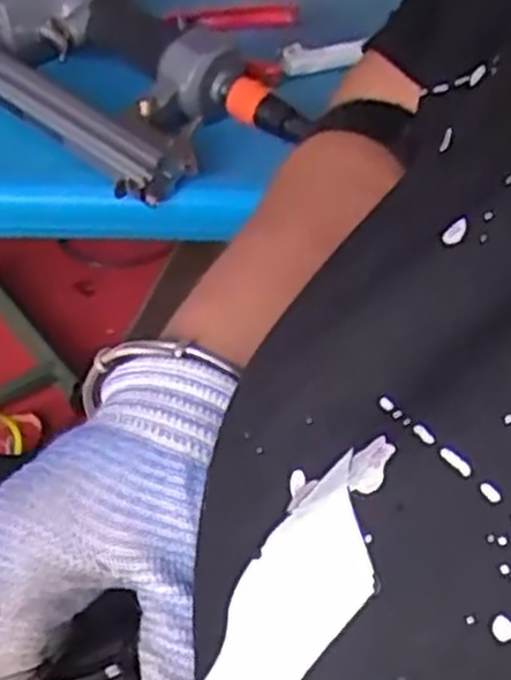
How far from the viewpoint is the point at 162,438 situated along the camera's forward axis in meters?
0.242

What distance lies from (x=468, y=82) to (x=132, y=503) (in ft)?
0.584

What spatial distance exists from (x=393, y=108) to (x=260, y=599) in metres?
0.231

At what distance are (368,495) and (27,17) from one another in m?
0.572

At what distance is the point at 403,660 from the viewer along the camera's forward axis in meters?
0.140

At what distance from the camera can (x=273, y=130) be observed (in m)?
0.585

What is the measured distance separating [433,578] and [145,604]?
0.347 feet

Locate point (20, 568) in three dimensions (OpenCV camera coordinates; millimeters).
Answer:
(-63, 61, 221)

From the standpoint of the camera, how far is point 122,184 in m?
0.543

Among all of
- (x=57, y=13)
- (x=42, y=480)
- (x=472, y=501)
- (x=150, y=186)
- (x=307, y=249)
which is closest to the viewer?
(x=472, y=501)

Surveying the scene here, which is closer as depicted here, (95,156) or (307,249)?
(307,249)

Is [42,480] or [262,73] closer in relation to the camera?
[42,480]

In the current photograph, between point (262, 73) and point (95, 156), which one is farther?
point (262, 73)

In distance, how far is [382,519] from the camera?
0.151 m

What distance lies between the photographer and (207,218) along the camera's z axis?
0.582 metres

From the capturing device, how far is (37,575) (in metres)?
0.222

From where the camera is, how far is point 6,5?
626mm

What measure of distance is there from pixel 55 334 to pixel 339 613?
114.4 centimetres

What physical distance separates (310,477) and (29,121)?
46.9 cm

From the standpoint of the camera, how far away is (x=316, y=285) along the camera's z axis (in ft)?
0.851

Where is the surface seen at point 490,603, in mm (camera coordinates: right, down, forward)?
(38, 43, 138)

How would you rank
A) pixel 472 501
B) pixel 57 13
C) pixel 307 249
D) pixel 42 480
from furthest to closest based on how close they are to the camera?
pixel 57 13, pixel 307 249, pixel 42 480, pixel 472 501

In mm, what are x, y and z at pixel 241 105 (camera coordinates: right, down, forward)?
(-11, -147, 586)
